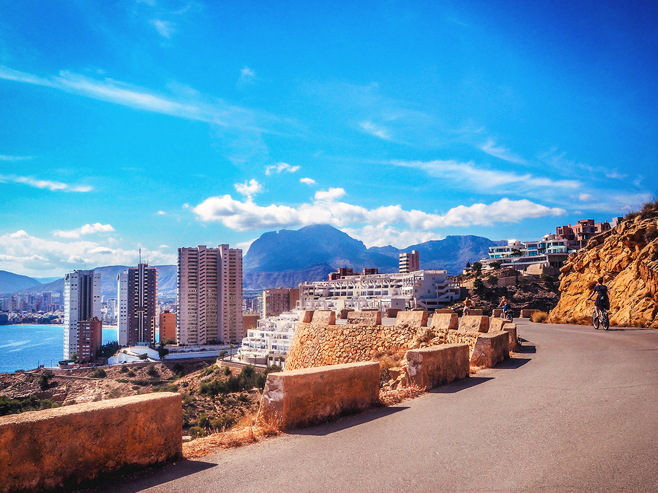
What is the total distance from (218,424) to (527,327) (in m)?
14.9

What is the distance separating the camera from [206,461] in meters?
4.08

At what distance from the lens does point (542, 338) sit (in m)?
14.7

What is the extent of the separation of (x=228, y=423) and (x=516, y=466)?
16021 millimetres

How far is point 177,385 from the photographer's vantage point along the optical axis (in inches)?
2055

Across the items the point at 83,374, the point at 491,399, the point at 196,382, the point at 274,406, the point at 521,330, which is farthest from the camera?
the point at 83,374

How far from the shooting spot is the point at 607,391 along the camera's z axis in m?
6.42

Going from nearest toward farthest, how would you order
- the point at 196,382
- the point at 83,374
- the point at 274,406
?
the point at 274,406
the point at 196,382
the point at 83,374

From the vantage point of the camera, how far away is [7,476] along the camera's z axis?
309 cm

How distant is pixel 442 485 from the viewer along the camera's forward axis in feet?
11.0

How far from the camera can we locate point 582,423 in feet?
16.2

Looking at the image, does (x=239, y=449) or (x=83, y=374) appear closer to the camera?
(x=239, y=449)

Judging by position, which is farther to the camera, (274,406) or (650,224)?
(650,224)

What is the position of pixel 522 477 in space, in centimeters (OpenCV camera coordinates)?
(165, 198, 349)

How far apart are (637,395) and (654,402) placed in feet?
1.38

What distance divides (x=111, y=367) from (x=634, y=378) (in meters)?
81.3

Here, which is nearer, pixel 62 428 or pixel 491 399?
pixel 62 428

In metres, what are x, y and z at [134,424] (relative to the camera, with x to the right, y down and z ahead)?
(-1.80, 1.65, 3.77)

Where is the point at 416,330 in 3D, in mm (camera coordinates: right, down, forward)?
(3416, 3330, 16030)

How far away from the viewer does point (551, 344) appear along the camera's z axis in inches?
505

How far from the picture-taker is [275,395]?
198 inches

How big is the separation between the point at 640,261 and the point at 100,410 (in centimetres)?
2217

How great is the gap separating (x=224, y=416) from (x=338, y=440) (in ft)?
70.7
